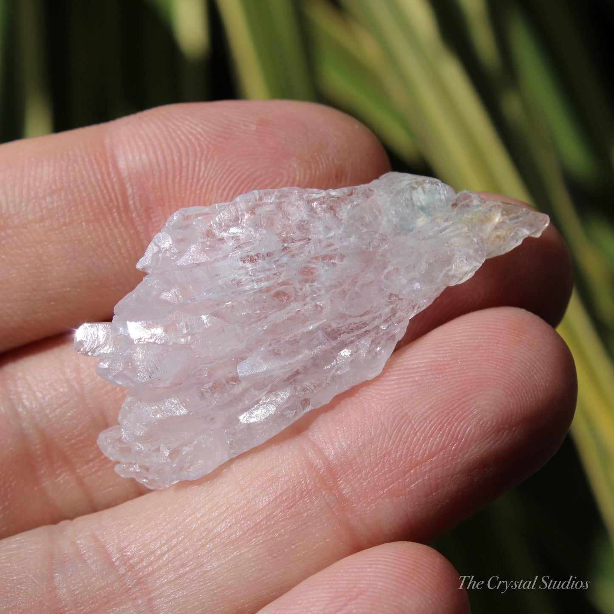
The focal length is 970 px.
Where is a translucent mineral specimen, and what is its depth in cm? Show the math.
Position in the image: (277, 312)
Endpoints: (100, 438), (513, 205)
Size in the image = sqrt((513 - 100)^2 + (438 - 205)^2) = 474 px
Actual size ≈ 4.6 cm
Depth = focal length * actual size / size in the image = 970 * 4.6 / 474 = 9.4 cm
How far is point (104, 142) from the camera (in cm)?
10.1
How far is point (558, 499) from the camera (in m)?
0.121
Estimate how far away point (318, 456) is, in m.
0.091
